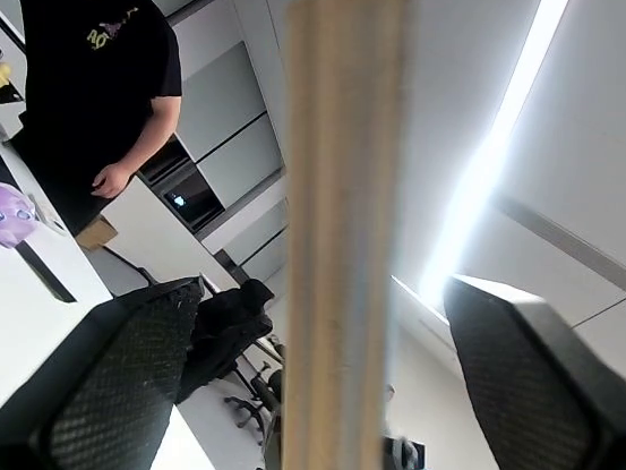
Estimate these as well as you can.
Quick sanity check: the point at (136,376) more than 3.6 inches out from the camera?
nope
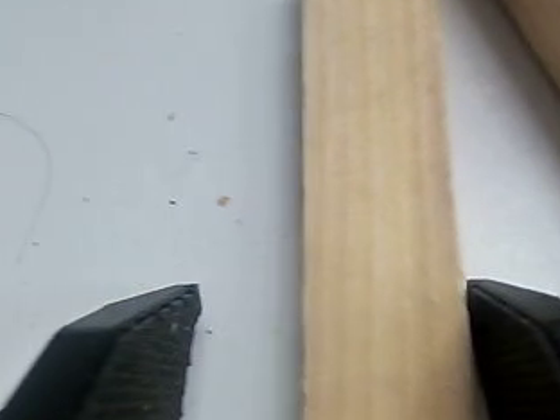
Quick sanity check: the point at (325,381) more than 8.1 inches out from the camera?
nope
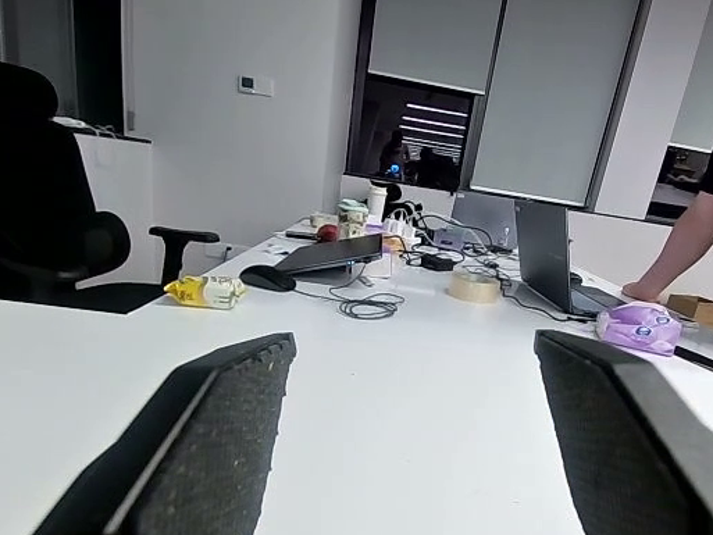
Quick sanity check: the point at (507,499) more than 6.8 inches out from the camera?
yep
